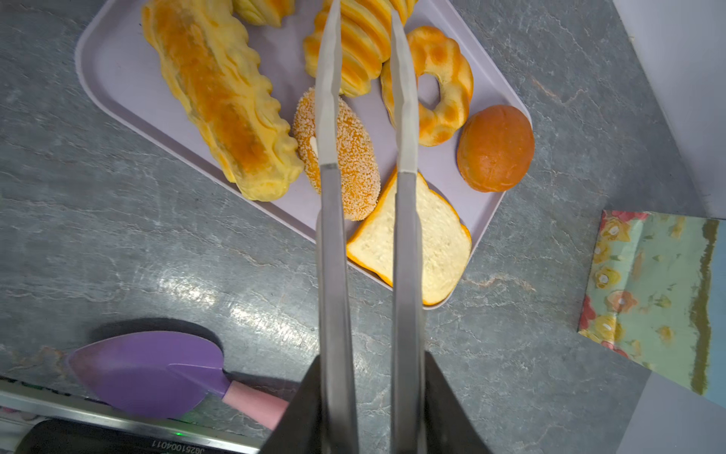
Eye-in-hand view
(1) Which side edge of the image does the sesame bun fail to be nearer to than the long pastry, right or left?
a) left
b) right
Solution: a
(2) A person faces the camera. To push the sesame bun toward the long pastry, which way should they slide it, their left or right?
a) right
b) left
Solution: a
